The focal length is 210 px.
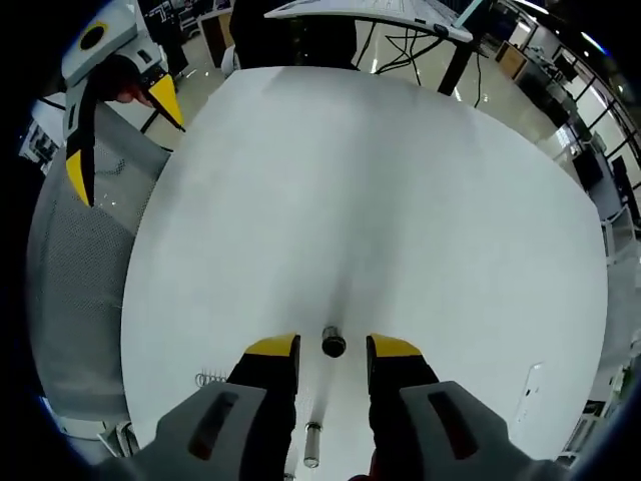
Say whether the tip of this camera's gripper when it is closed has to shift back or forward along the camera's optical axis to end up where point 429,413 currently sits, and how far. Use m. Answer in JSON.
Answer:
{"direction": "back", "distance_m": 0.080}

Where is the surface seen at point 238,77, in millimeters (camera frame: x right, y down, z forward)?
(-170, -313, 277)

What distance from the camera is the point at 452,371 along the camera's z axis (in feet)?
0.542

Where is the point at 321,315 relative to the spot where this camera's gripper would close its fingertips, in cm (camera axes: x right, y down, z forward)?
(-1.2, 0.0, 5.4)

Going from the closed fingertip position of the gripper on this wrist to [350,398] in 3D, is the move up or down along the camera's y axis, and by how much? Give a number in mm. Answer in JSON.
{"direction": "down", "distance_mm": 80}

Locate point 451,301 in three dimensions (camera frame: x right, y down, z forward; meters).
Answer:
(0.123, 0.057, 0.185)

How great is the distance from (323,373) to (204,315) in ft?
0.413

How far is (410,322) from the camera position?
0.589 feet

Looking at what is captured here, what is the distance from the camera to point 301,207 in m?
0.206

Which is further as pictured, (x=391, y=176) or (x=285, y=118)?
(x=285, y=118)

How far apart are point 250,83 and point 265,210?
0.262m

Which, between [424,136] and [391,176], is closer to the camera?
[391,176]

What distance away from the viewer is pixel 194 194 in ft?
0.683

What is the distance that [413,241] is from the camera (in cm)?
20.0

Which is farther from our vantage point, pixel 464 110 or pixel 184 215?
pixel 464 110

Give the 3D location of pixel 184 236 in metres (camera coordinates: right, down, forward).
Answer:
(-0.159, -0.009, 0.195)

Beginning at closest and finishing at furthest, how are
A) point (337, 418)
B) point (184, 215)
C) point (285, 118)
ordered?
point (337, 418) → point (184, 215) → point (285, 118)

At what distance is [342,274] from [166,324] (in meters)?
0.199

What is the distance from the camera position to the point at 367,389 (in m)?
0.162

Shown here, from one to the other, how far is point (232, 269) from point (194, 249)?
0.053 metres

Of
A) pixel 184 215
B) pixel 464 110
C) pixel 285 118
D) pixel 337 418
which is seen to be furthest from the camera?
pixel 464 110

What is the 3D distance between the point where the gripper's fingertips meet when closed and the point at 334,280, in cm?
7.0

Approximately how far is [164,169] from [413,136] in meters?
0.347

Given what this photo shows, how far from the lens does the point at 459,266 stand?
19.5 centimetres

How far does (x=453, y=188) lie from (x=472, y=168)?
2.40 inches

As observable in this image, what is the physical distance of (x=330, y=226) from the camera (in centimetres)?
20.2

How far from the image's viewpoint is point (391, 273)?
191 mm
